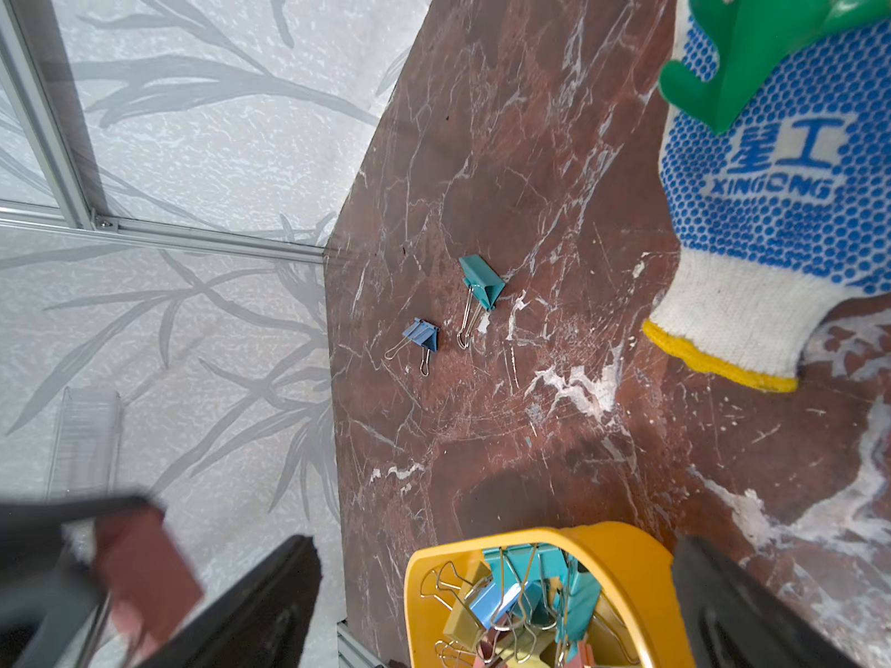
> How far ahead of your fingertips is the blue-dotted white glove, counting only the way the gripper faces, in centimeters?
9.0 cm in the pointing direction.
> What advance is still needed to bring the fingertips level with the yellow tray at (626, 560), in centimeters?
5.1 cm along the approach axis.
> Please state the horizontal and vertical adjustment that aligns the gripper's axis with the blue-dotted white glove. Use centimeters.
The move is 13.5 cm right and 7.2 cm up.
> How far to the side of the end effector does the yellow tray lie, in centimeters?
My estimate is 6.1 cm right.
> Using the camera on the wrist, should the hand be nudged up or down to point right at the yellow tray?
The answer is down.
